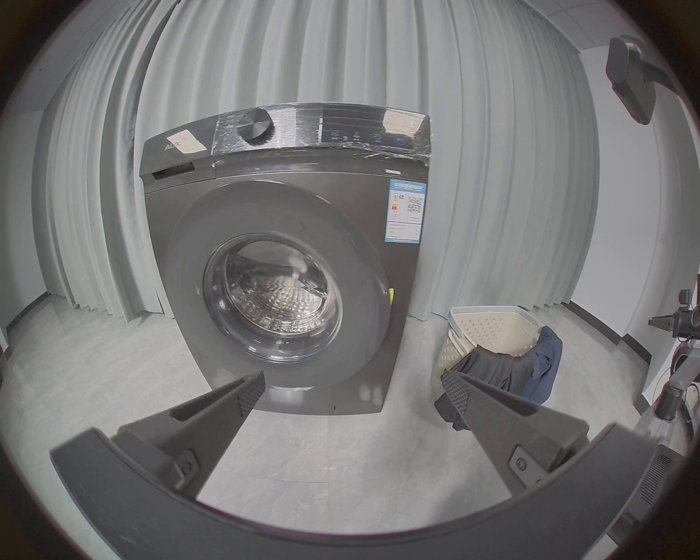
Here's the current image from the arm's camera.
[request] Give me the range from the camera to the point at (405, 428).
[reply] I'd estimate 0.530 metres.
[request] What's the camera's distance to the point at (274, 123)?
[reply] Its depth is about 0.238 metres.
[request] Where along the depth axis is the point at (207, 335), counting from the camera?
[reply] 0.376 metres from the camera.
[request] Which of the point at (328, 253) and the point at (451, 325) is at the front, depth-wise?
[reply] The point at (328, 253), by the look of it.
[request] The point at (450, 228) vs the point at (465, 302), which is nearer the lens?
[reply] Looks like the point at (450, 228).
[request] Q: distance between the point at (207, 335) and the point at (465, 302)?
[reply] Roughly 1.337 metres.
